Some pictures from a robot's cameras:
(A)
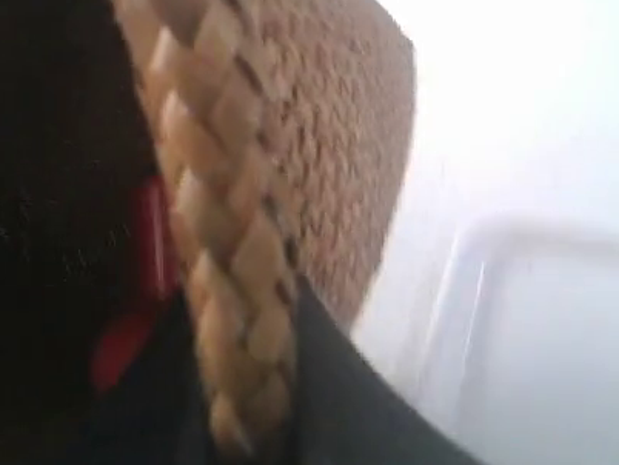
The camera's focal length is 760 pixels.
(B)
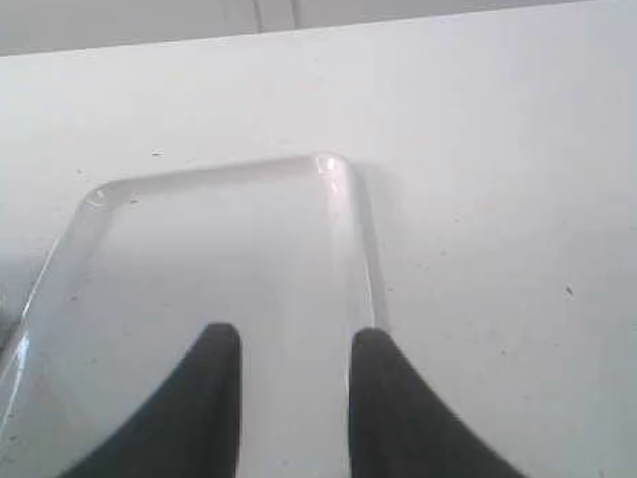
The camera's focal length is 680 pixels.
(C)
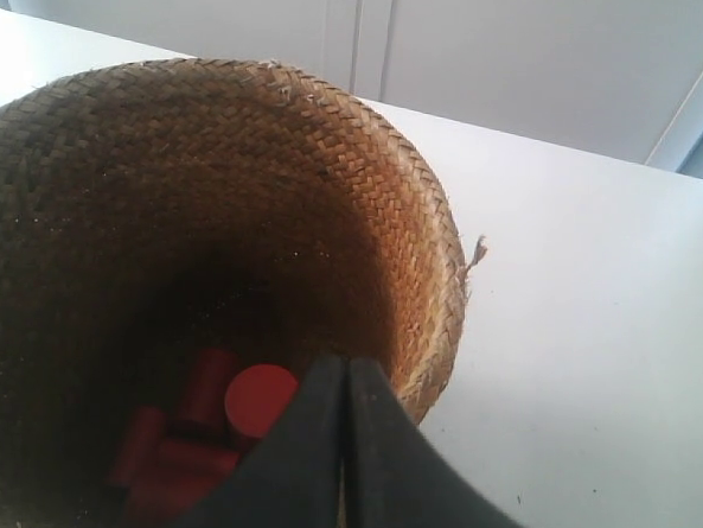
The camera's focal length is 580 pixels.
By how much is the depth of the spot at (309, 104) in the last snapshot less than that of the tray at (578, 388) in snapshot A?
2.5 inches.
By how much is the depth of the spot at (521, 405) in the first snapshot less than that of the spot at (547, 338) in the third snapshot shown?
5.3 inches.
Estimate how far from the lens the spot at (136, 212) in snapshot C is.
15.1 inches.
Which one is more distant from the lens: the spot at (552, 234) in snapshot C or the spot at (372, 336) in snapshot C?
The spot at (552, 234) in snapshot C.
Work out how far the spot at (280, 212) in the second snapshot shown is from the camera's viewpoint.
17.9 inches.
